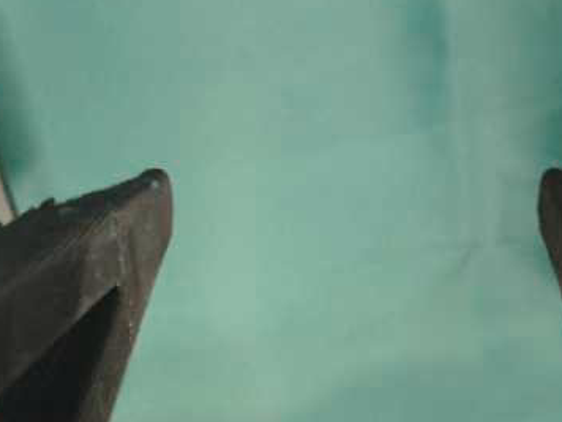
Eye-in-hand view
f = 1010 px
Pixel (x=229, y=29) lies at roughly 15.1 inches from the camera.
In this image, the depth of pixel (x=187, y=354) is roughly 18.3 inches.
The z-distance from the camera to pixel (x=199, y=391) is 18.8 inches.
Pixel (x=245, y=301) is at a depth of 17.7 inches.
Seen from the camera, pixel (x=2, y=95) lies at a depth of 15.5 inches.
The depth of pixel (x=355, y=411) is 19.2 inches.
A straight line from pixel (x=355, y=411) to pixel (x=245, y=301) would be 3.3 inches long.
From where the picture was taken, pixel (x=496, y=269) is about 17.6 inches away.
